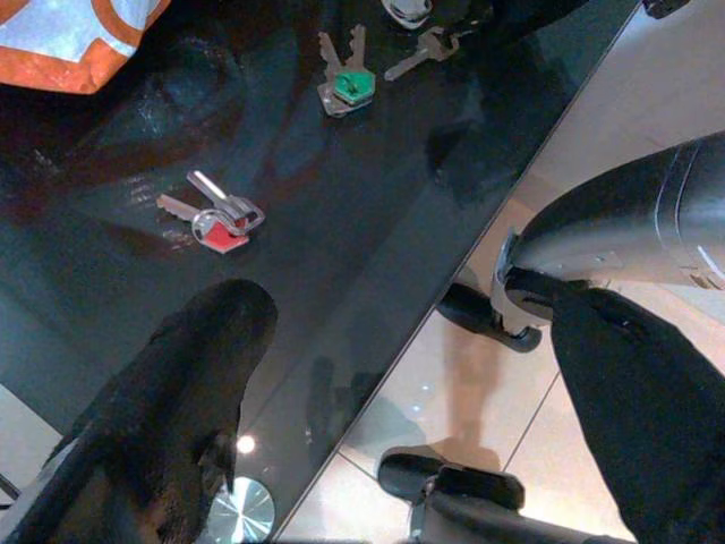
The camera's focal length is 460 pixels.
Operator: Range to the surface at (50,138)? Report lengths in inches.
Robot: About 9.2 in
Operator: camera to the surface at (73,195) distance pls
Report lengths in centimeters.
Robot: About 22.8 cm
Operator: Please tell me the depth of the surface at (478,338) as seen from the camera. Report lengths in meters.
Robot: About 0.787 m
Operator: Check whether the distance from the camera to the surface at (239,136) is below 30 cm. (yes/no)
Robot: Yes
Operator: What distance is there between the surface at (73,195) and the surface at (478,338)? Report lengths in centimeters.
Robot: About 67.0 cm
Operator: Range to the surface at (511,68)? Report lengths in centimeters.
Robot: About 25.7 cm
